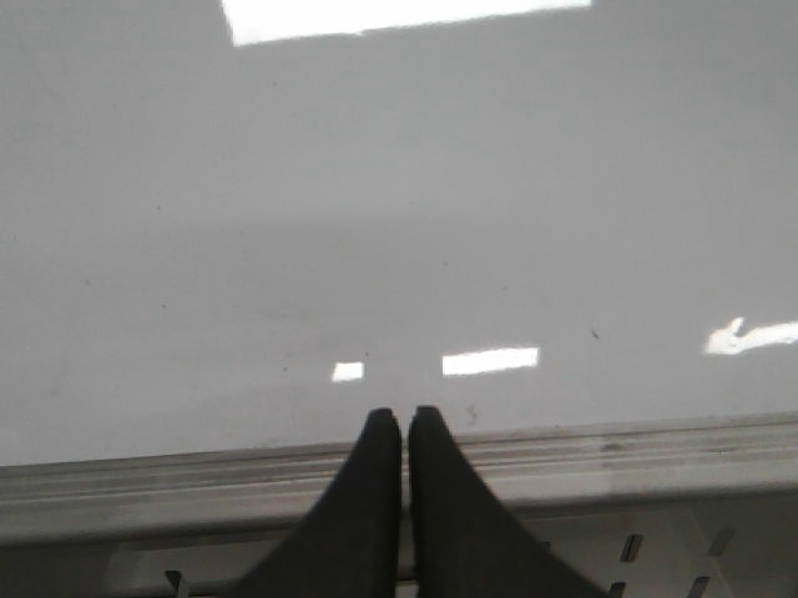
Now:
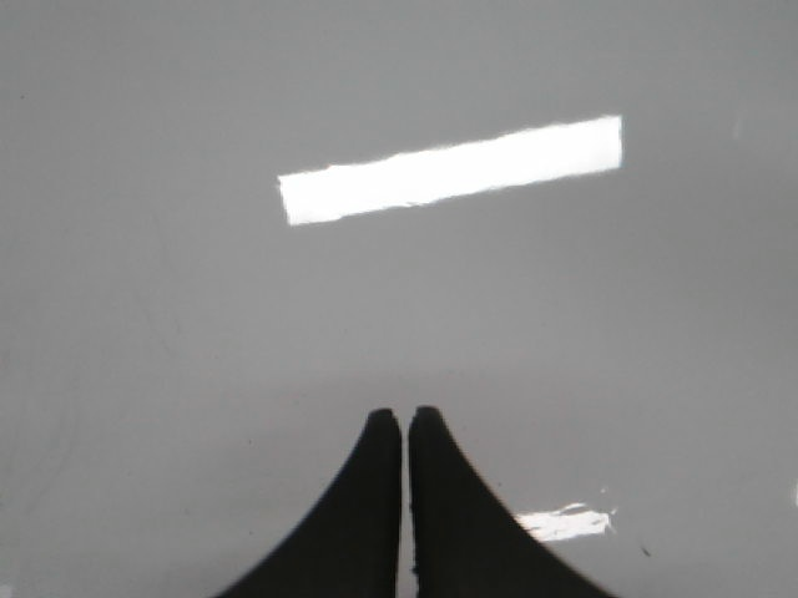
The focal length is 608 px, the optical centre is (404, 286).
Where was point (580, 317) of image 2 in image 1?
[556, 77]
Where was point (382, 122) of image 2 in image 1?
out of view
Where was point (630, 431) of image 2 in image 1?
[596, 209]
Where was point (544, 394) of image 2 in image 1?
[505, 165]
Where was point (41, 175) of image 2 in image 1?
out of view
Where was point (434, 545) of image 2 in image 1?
on the gripper
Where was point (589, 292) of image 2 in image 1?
[570, 47]
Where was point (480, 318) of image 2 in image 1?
[439, 72]
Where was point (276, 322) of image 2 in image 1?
[186, 61]
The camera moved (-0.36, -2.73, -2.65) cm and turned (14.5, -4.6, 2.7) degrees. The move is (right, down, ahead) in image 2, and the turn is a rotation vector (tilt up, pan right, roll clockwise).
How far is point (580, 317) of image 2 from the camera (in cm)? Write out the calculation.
In image 1: (556, 77)
Lens distortion: small
With the camera's turn undone = (556, 77) rotated by (-14.5, 4.6, -2.7) degrees = (593, 228)
Shift in y = 228 - 317 = -89 px
Pixels from centre = 228 - 286 = -58 px
Depth = (focal length * move down - pixels from centre * move ahead) / shift = (608 * (-2.73) - (-58) * (-2.65)) / (-89) = (-1659.84 - 153.7) / (-89) = -1813.54 / (-89) = 20.4 cm
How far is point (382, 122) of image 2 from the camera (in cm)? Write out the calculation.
In image 1: out of view, so can't triangulate
Depth by eye ≈ 23.7 cm
